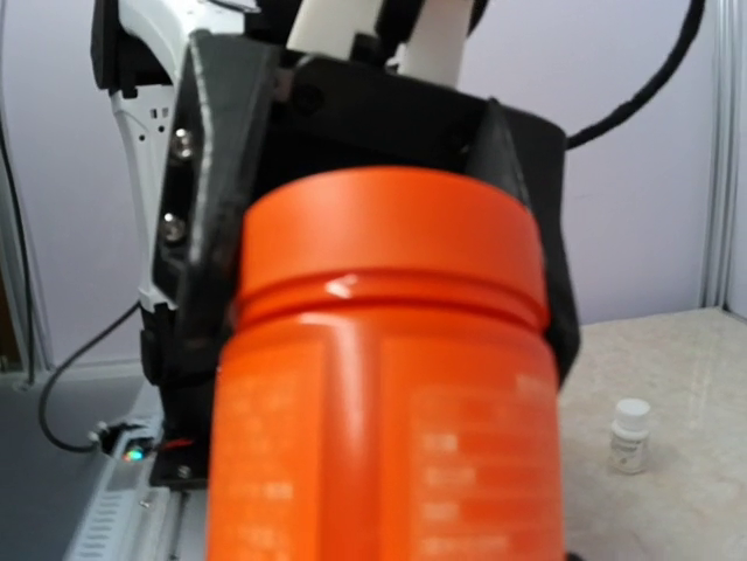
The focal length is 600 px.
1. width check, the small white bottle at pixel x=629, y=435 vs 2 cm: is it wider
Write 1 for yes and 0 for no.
1
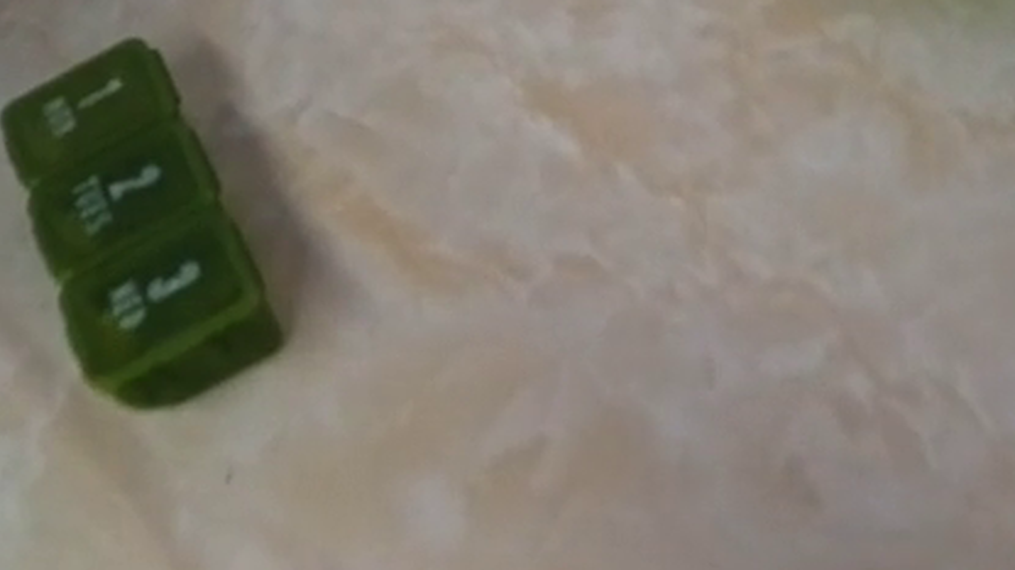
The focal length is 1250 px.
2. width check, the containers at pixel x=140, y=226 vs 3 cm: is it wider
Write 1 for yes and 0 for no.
1
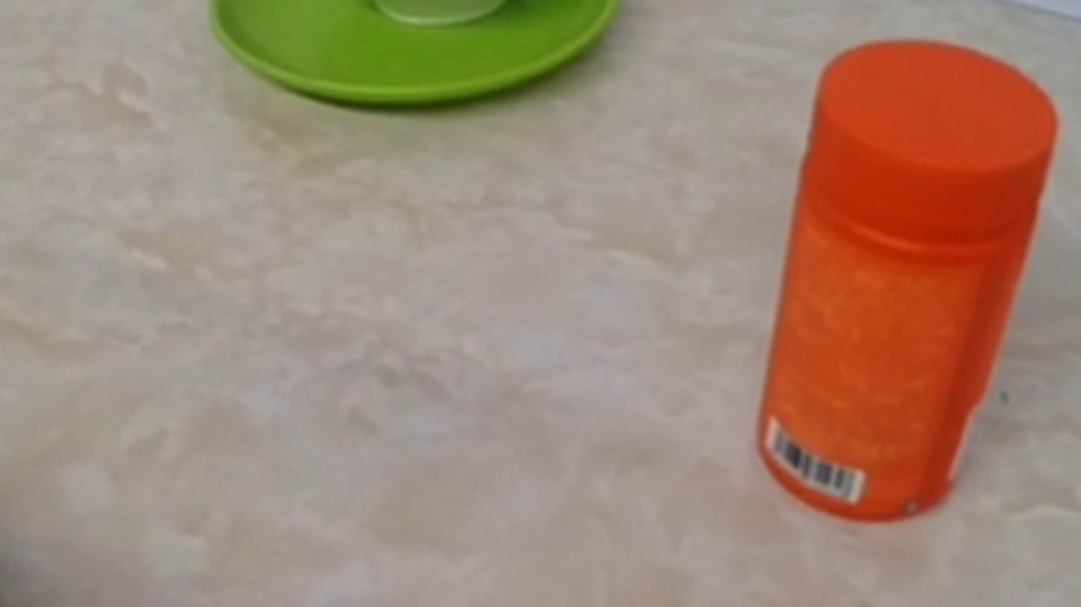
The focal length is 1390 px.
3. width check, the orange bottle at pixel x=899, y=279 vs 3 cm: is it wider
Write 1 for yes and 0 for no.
1
